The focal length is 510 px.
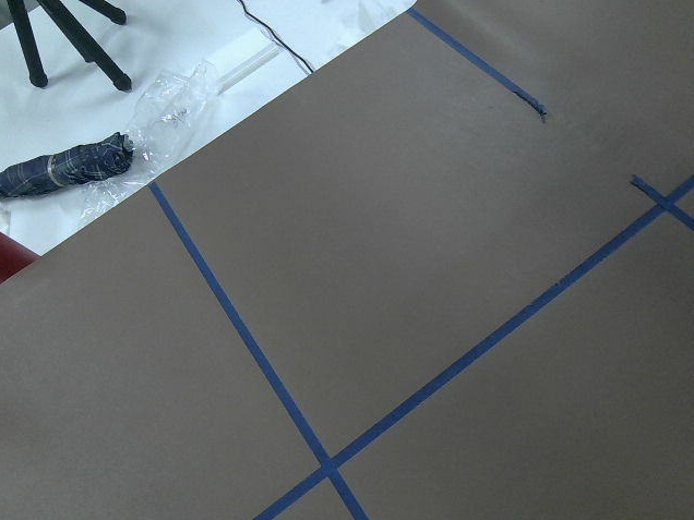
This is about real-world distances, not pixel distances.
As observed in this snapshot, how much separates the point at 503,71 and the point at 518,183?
6.16 inches

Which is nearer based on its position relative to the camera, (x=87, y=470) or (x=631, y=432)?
(x=631, y=432)

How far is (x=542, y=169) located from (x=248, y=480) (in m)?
0.421

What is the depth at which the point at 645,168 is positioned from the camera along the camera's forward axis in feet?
1.671

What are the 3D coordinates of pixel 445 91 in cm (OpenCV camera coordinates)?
(11.6, -19.9, 59.9)

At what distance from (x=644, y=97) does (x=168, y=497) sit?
62.7 cm

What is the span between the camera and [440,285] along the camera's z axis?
49.8 centimetres

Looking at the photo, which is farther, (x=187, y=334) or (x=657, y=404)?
(x=187, y=334)

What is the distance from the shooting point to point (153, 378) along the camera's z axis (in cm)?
51.4

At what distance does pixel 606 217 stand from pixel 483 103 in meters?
0.189

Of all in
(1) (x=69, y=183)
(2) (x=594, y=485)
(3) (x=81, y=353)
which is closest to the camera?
(2) (x=594, y=485)

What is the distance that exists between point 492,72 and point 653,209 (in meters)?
0.239

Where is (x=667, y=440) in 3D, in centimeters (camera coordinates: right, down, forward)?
(25.8, 14.6, 40.6)

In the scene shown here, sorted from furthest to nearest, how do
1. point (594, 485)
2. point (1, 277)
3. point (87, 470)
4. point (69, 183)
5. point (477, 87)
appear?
1. point (69, 183)
2. point (1, 277)
3. point (477, 87)
4. point (87, 470)
5. point (594, 485)

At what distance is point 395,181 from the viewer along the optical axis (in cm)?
55.9

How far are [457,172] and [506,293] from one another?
147mm

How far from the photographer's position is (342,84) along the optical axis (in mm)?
636

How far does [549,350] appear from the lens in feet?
1.486

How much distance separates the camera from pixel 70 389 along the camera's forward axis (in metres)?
0.527

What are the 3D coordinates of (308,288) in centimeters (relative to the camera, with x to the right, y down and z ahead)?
(-4.0, 2.9, 52.5)

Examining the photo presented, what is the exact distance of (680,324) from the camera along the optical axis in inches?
17.37

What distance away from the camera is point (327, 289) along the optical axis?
1.705 feet

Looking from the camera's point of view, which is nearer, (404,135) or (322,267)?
(322,267)
